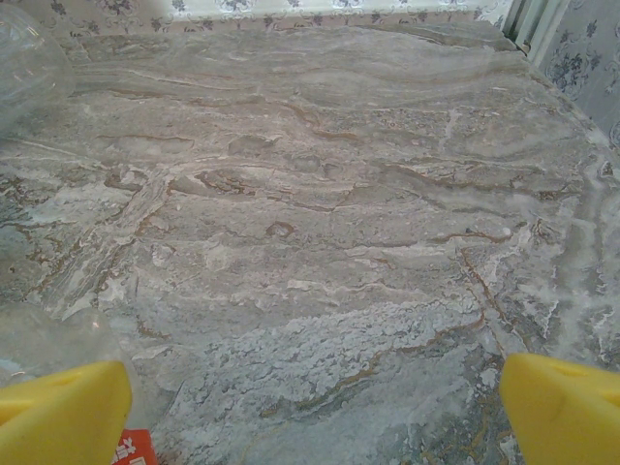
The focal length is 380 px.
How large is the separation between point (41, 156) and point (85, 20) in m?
0.217

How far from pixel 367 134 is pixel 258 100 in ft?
0.296

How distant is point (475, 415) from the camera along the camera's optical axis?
145 millimetres

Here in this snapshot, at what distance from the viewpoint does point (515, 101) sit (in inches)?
11.41

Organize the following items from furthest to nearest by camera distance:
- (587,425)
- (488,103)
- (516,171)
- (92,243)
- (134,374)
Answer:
(488,103)
(516,171)
(92,243)
(134,374)
(587,425)

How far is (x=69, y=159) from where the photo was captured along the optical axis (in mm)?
243

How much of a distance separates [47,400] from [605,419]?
0.322 feet

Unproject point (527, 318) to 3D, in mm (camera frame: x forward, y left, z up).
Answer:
(172, -99, -39)

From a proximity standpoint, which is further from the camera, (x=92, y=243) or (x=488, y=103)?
(x=488, y=103)

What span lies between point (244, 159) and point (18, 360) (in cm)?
15.5

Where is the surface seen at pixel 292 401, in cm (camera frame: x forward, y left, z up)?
(14.9, 0.8, -6.7)

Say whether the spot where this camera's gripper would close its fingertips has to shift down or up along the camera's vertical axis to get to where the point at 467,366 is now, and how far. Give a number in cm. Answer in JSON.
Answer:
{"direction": "down", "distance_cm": 2.1}

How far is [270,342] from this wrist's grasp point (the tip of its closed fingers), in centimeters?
7.4

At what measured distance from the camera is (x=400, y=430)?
142 millimetres

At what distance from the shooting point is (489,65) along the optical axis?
327 millimetres

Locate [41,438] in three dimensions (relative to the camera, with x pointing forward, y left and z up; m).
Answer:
(0.065, 0.047, -0.036)

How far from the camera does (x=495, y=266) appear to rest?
0.623ft

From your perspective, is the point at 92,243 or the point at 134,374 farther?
the point at 92,243

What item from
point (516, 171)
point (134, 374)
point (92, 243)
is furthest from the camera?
point (516, 171)

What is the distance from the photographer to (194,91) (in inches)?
11.67

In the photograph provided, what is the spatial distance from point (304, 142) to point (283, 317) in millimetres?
129

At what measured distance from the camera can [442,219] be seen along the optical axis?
0.211m

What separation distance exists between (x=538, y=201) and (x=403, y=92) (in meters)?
0.135

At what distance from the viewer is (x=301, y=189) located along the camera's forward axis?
226 millimetres

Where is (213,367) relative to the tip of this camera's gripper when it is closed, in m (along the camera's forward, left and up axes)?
(0.064, 0.042, -0.021)

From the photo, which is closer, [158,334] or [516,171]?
[158,334]

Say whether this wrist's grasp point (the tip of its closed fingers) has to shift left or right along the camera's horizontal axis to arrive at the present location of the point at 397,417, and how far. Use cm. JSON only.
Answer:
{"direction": "right", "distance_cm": 3.2}
